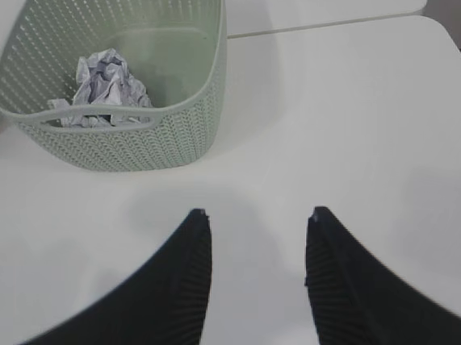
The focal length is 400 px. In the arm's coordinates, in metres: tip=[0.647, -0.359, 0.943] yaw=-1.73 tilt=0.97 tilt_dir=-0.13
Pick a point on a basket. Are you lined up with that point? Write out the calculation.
Basket: at (161, 131)
Spot straight below the gripper: (263, 305)
Gap right in the image ≈ -0.064 m
Gap up in the image ≈ 0.100 m
Image right, in the arm's axes = (cos(yaw), sin(yaw)) = (cos(-1.73), sin(-1.73)) = (-0.159, -0.987)
Image up, in the arm's axes = (-sin(yaw), cos(yaw)) = (0.987, -0.159)
Move = gap right · image right + gap up · image up = -0.064 · (-0.159, -0.987) + 0.100 · (0.987, -0.159) = (0.109, 0.047) m
Target = tip + move = (0.647, -0.359) + (0.109, 0.047) = (0.756, -0.312) m
Distance to move = √(0.109² + 0.047²) = 0.119 m
Lined up (within 0.02 m)? 0.119 ≥ 0.02, so no
